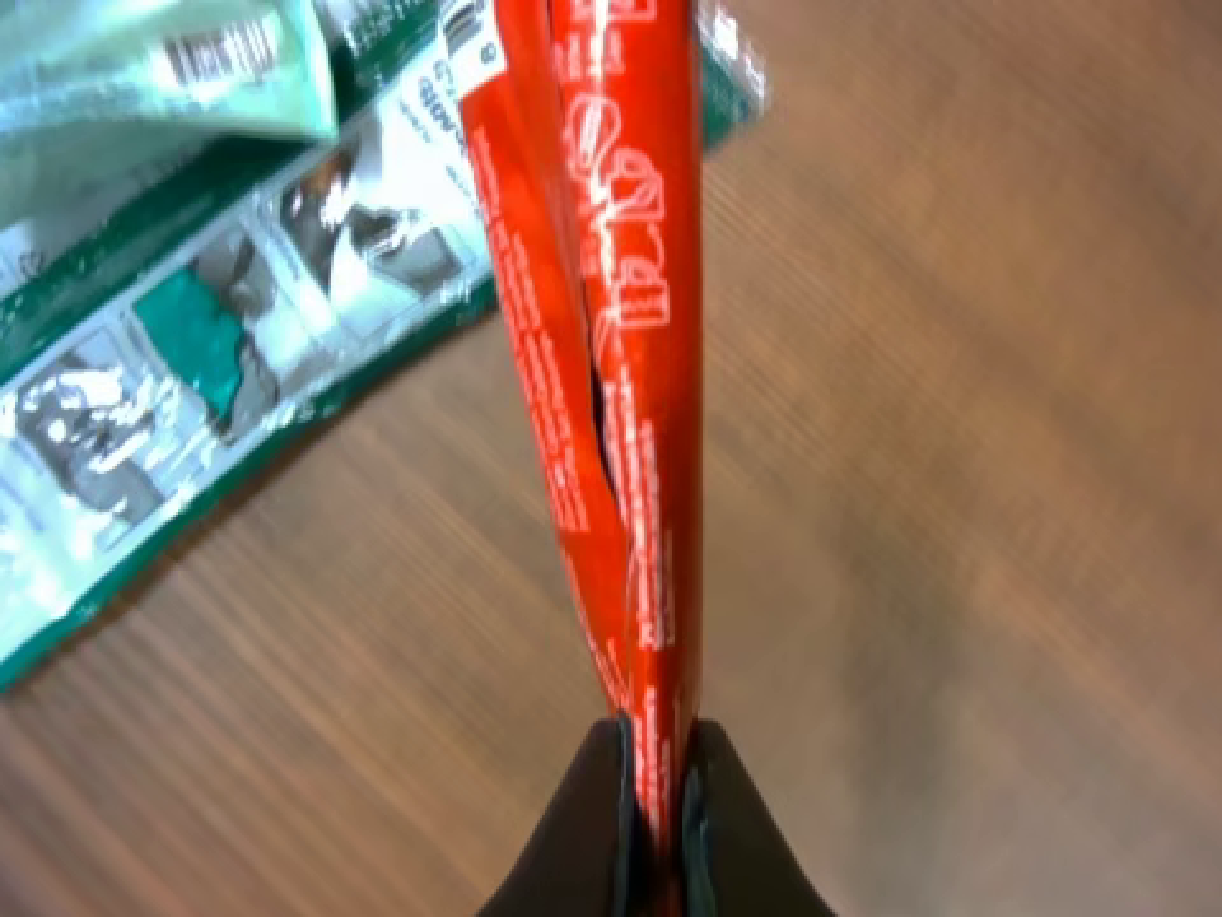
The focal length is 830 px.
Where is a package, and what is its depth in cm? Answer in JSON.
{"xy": [291, 266], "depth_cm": 22.4}
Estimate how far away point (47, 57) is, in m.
0.196
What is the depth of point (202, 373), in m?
0.225
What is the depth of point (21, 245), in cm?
23.1
